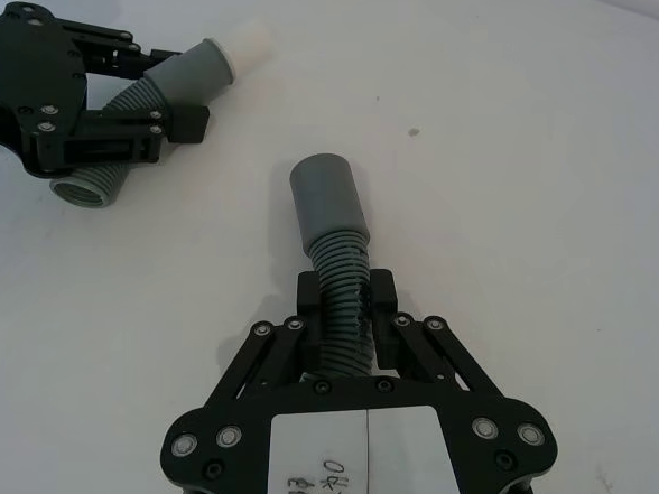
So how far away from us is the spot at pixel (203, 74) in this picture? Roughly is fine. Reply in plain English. Depth: 7 inches.
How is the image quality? The picture is somewhat soft and grainy, with faint shadows.
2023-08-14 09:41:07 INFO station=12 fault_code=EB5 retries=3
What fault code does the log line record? EB5
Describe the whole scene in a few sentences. Two black mechanical grippers reach over a pale, mostly bare surface. Each one holds a grey ribbed tube with a smooth, wider end. The tube at the upper left also has a whitish piece at its tip, and the gripper in the foreground has a white patch with handwriting on it.
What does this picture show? It shows two black grippers, each holding a piece of grey corrugated tubing above a light-coloured surface.
